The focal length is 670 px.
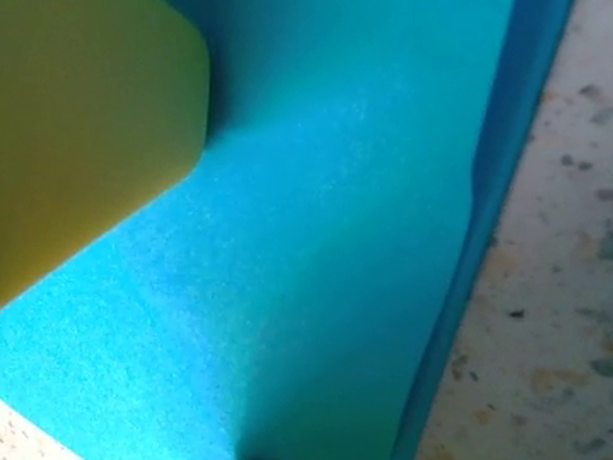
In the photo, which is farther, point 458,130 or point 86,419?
point 86,419

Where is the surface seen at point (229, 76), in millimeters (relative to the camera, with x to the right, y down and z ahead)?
(-9, -17, 74)

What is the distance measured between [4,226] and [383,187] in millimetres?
37

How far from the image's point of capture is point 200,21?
2.91 inches

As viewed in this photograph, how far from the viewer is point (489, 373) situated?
7.0cm

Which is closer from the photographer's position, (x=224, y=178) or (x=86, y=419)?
(x=224, y=178)

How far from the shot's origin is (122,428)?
0.339 feet

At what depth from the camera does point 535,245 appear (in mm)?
64

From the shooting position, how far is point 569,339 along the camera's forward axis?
0.214 ft

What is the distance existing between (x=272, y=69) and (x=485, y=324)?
3.4 cm

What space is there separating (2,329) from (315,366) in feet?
0.208

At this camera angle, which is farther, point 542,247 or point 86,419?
point 86,419

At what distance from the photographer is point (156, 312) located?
0.296ft

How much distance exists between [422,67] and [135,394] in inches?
2.53

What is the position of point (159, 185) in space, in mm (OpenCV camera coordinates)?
(-15, -4, 66)

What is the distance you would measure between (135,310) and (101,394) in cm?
2.0

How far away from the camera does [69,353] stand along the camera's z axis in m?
0.104

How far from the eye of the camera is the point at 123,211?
0.061m

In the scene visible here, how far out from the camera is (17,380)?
0.379ft

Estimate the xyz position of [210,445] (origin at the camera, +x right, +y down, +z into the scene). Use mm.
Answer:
(-14, 31, 93)

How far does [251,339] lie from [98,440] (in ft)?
0.142
